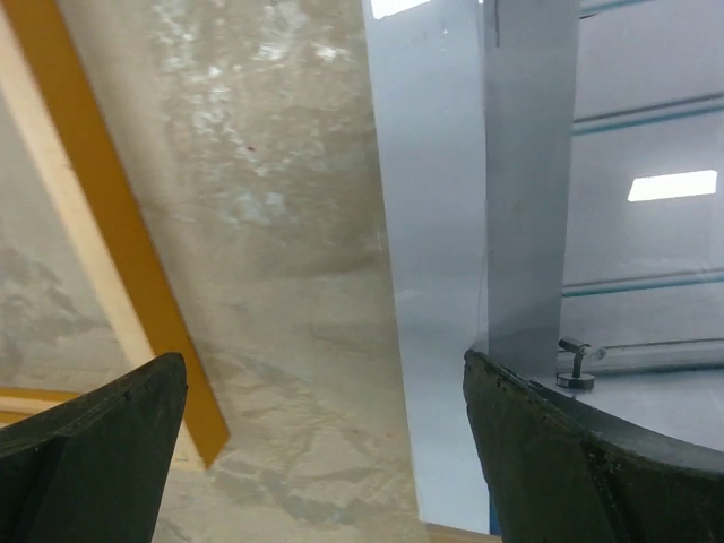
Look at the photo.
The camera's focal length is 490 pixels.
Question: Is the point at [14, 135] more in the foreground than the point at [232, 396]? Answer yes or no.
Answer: Yes

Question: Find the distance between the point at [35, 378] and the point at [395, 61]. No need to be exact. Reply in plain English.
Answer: approx 0.24 m

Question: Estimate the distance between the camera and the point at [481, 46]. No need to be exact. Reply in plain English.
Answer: Looks like 0.11 m.

